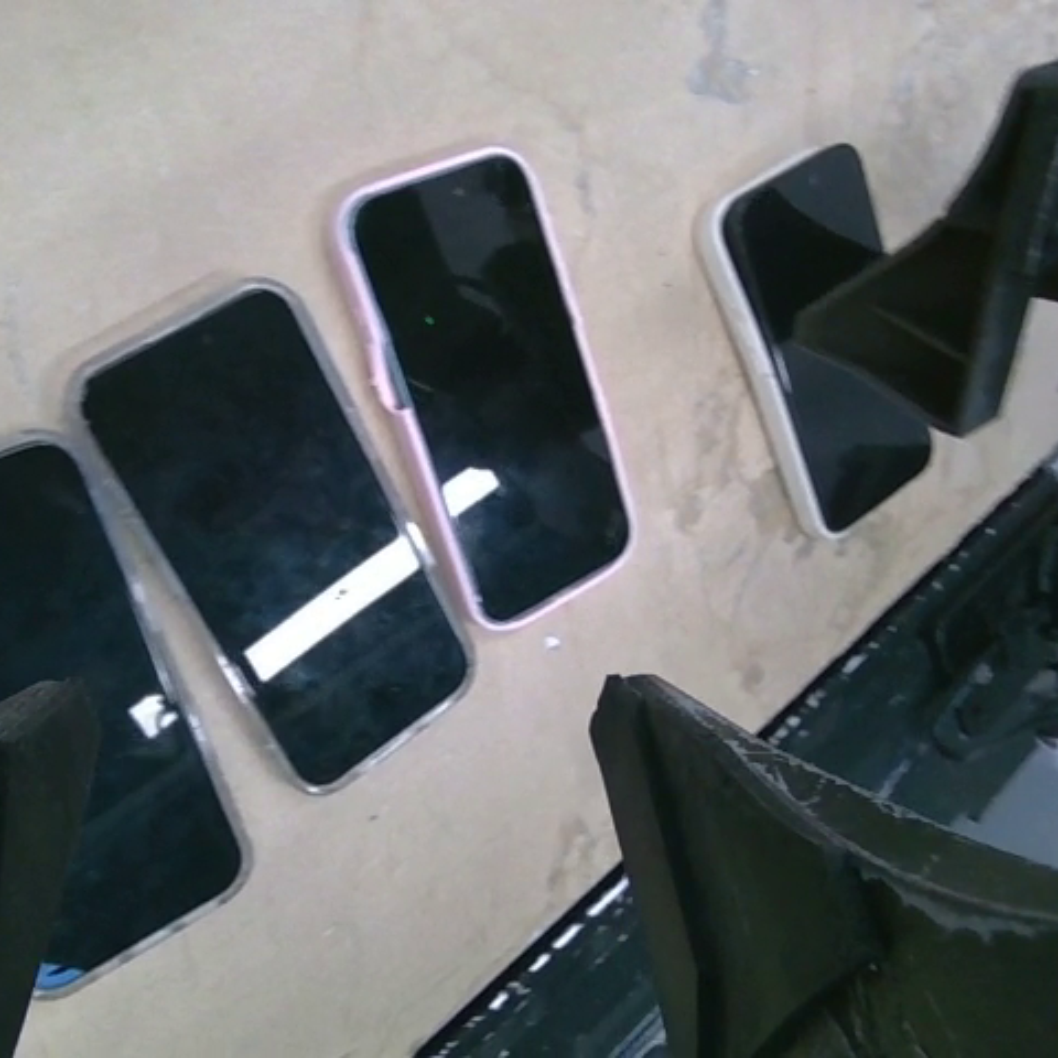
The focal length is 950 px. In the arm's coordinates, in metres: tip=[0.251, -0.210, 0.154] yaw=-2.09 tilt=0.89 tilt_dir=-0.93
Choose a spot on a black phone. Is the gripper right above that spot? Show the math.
Black phone: at (212, 417)
Going straight down, the gripper lands at: (156, 604)
Offset right in the picture ≈ 0.014 m
Offset up in the picture ≈ 0.054 m
Picture right, in the arm's axes = (cos(yaw), sin(yaw)) = (cos(-2.09), sin(-2.09)) = (-0.496, -0.868)
Picture up, in the arm's axes = (-sin(yaw), cos(yaw)) = (0.868, -0.496)
Move = offset right × picture right + offset up × picture up = 0.014 × (-0.496, -0.868) + 0.054 × (0.868, -0.496) = (0.040, -0.039) m
Goal = tip + move = (0.251, -0.210) + (0.040, -0.039) = (0.291, -0.249) m
Distance to move = √(0.040² + (-0.039)²) = 0.056 m
Lined up (within 0.02 m)? 0.056 ≥ 0.02, so no
